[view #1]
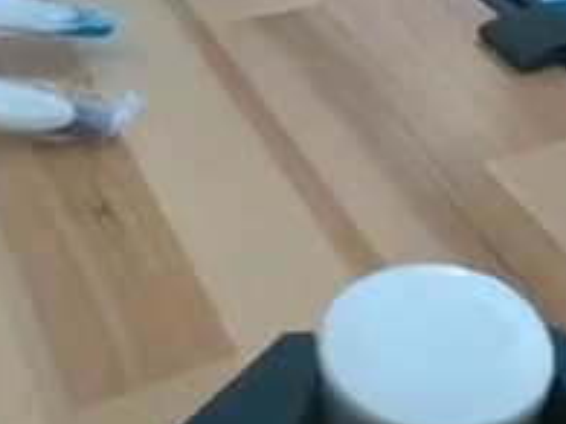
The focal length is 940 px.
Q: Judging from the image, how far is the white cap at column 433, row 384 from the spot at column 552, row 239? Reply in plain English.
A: Best guess: 16.2 cm.
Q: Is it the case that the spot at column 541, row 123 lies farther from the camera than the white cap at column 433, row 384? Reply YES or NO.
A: YES
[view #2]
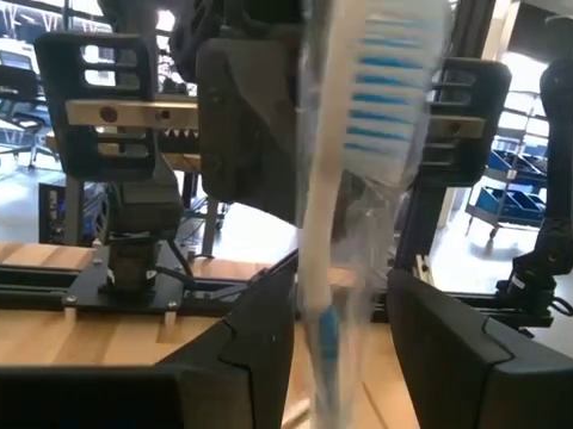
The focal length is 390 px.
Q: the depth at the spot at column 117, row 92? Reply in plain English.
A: About 15.7 cm from the camera.
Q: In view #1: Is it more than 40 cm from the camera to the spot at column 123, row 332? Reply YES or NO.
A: NO
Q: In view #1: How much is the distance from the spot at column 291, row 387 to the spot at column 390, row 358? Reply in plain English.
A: About 1.0 cm apart.
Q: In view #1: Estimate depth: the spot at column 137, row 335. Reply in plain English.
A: Looks like 21.4 cm.
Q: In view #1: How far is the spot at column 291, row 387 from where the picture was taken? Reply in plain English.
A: Approximately 8.7 cm.
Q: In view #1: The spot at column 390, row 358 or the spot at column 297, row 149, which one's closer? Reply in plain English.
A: The spot at column 390, row 358 is closer to the camera.
